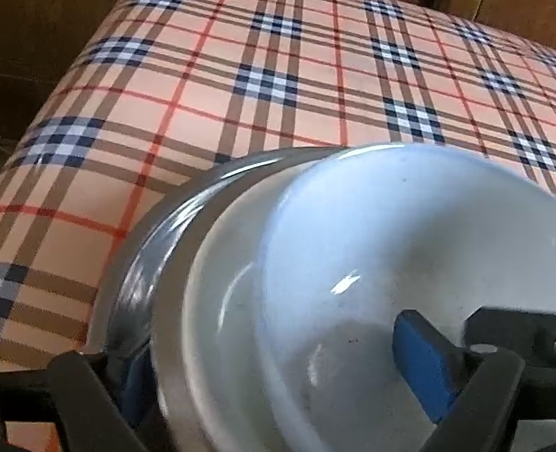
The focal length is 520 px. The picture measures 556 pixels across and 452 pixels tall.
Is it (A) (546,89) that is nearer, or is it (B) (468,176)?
(B) (468,176)

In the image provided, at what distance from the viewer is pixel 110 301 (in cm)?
14.8

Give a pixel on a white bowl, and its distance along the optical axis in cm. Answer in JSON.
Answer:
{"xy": [221, 309], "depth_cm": 10.5}

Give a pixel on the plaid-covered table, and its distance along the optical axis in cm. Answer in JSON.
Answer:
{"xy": [359, 68], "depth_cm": 36.8}

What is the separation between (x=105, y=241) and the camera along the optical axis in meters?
0.199

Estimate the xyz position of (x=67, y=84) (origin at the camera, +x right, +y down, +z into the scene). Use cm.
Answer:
(-12.7, -8.4, 28.4)

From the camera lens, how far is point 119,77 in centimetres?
28.6

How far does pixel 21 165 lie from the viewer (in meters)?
0.225

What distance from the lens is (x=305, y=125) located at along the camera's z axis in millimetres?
301

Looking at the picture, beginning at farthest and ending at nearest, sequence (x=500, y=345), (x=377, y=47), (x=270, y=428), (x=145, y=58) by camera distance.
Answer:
(x=377, y=47)
(x=145, y=58)
(x=500, y=345)
(x=270, y=428)

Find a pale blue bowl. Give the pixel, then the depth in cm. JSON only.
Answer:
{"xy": [433, 261], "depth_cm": 16.6}

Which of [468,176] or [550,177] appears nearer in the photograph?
[468,176]

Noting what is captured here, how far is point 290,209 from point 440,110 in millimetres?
259

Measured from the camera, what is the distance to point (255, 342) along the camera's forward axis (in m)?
0.101

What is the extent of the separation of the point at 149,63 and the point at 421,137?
0.586ft

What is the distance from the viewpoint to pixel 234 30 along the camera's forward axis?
0.369 meters

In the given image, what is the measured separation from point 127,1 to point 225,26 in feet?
0.291

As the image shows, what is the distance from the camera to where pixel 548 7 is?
0.622 meters

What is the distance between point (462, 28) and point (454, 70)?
12.0cm

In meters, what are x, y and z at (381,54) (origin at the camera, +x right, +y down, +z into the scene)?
(0.083, -0.139, 0.397)
